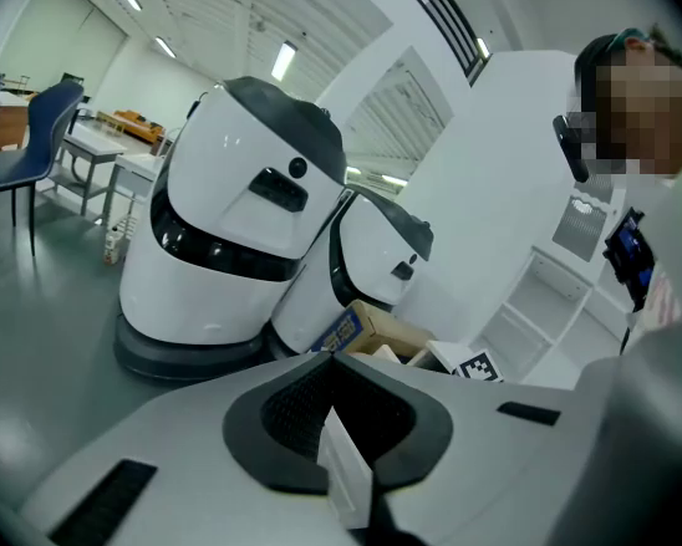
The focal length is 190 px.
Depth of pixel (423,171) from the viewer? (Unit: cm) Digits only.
139.0

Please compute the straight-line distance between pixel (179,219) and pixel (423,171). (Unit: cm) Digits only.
167.6

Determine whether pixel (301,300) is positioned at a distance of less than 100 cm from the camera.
Yes.

